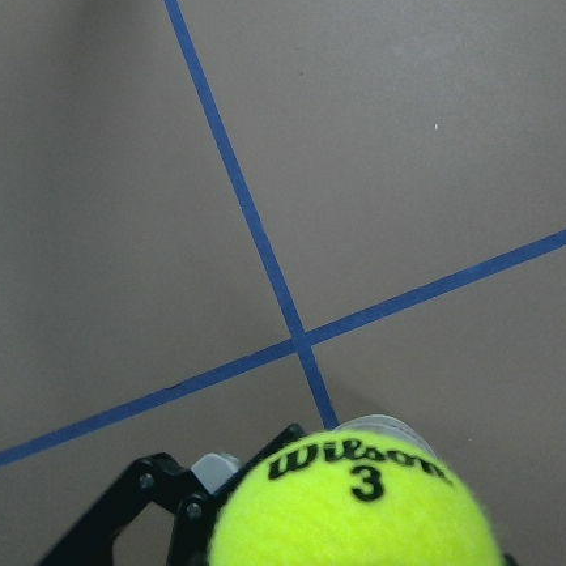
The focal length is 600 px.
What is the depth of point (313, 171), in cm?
43.9
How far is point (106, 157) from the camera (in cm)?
46.9
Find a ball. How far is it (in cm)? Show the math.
Position in the image: (341, 497)
Opposite edges: (230, 498), (473, 498)
Size in pixels = 473 - 230 = 243 px
Real size: about 5.4 cm
Distance from the camera = focal length * real size / size in pixels = 600 * 5.4 / 243 = 13.3 cm
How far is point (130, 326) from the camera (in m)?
0.439
